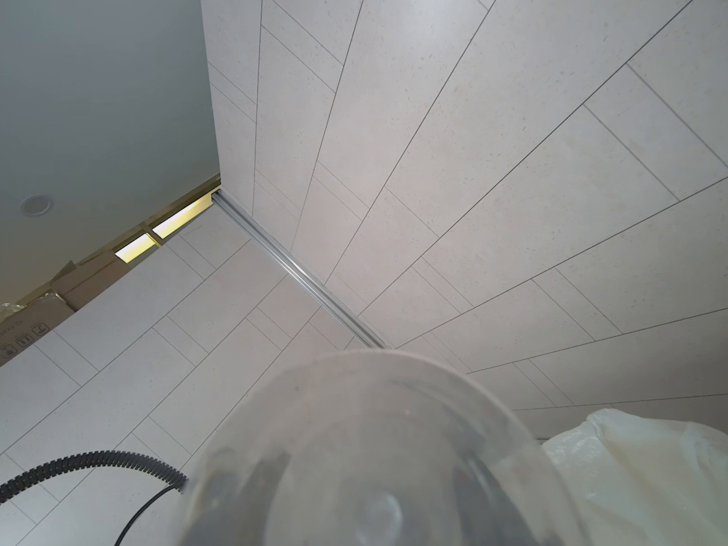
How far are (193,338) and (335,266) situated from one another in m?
0.355

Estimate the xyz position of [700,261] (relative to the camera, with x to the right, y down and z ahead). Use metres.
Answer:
(0.346, -0.010, 0.310)

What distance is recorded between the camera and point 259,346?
0.728 m

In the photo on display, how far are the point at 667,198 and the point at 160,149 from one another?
238.8cm

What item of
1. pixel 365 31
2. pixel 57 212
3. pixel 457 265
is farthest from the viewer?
pixel 57 212

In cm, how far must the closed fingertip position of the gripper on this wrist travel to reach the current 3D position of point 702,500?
22.2

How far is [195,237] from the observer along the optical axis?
2.546 feet

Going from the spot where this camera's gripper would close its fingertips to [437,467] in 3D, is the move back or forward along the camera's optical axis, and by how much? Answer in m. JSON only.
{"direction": "forward", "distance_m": 0.026}

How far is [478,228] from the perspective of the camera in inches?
17.09

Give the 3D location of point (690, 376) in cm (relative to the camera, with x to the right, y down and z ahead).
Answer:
(42.4, 12.6, 38.3)

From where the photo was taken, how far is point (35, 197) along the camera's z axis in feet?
5.108

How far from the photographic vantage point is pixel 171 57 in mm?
1658

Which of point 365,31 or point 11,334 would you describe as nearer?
point 365,31

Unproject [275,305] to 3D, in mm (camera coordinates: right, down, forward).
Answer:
(-222, 80, 773)

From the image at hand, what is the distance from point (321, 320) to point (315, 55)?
1.765ft

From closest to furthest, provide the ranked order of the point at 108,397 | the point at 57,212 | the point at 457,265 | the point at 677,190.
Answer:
the point at 677,190 → the point at 457,265 → the point at 108,397 → the point at 57,212

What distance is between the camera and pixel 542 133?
1.065 feet

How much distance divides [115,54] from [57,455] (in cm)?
160.6

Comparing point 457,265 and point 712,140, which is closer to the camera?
point 712,140

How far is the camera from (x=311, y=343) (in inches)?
30.21

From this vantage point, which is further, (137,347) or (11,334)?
(11,334)

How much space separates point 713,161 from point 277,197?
64.4 cm

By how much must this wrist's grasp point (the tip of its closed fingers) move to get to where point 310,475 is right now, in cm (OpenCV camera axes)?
(-2.1, 1.3, 1.6)

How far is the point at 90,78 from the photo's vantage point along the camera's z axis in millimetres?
1417

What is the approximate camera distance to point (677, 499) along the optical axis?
0.590 ft

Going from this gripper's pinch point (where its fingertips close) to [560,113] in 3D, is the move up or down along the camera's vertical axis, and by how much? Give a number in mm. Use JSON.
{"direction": "up", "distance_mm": 201}

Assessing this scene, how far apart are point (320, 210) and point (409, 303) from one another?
25.3cm
